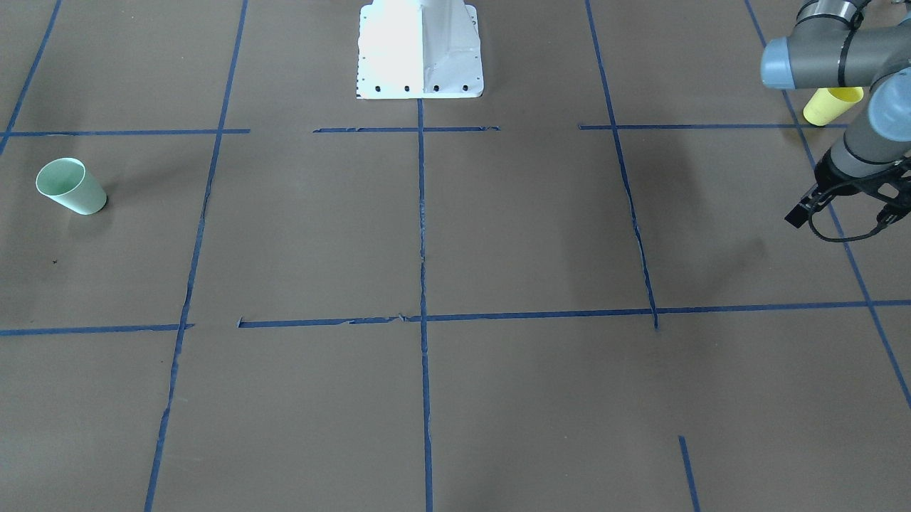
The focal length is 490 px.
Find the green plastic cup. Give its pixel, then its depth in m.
(67, 181), 0.866 m
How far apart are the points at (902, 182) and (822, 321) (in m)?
0.29
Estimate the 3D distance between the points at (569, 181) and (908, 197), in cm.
49.6
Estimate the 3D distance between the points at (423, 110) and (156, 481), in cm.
78.9
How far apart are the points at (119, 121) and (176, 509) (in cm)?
73.3
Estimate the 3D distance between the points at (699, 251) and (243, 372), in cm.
82.3
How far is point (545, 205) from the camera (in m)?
0.94
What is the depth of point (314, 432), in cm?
75.4
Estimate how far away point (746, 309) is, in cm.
87.2
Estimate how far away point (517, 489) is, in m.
0.73
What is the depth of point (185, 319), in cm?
81.8
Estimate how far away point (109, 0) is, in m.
1.10
